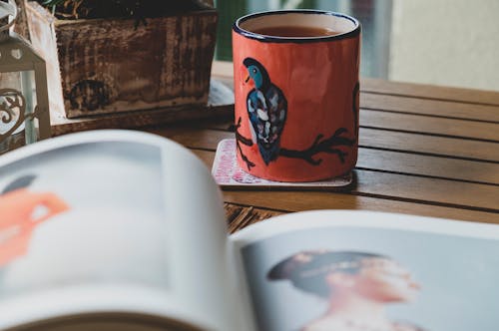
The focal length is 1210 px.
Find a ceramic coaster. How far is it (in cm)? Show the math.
Pixel: (248, 180)
Endpoints: (213, 165), (350, 182)
Size in pixels = sqrt((350 - 213)^2 + (182 - 165)^2) = 138 px
Physical size ≈ 9.2 cm
Depth = focal length * physical size / size in pixels = 1210 * 9.2 / 138 = 80.7 cm
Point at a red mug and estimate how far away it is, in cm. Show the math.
Pixel: (296, 94)
Endpoints: (294, 10), (296, 179)
Size in pixels = sqrt((296 - 294)^2 + (179 - 10)^2) = 169 px
Physical size ≈ 10.8 cm
Depth = focal length * physical size / size in pixels = 1210 * 10.8 / 169 = 77.3 cm
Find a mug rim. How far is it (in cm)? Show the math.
Pixel: (295, 39)
Endpoints: (233, 27), (360, 27)
Size in pixels = 360 - 233 = 127 px
Physical size ≈ 8.2 cm
Depth = focal length * physical size / size in pixels = 1210 * 8.2 / 127 = 78.1 cm
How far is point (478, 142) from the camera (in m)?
0.863
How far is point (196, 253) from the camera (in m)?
0.585
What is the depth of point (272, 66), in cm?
75.5
